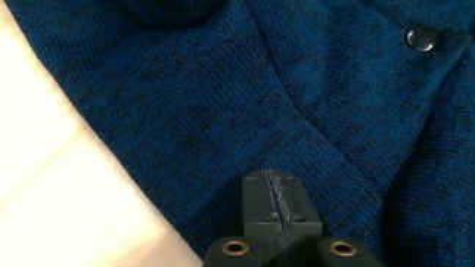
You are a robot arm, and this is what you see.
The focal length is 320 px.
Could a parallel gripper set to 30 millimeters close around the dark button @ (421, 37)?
Yes

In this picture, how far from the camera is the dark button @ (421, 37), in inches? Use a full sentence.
In this image, the depth of the dark button @ (421, 37) is roughly 5.4 inches.

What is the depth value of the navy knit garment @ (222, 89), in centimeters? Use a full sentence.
From the viewpoint of this photo, the navy knit garment @ (222, 89) is 12.3 centimeters away.

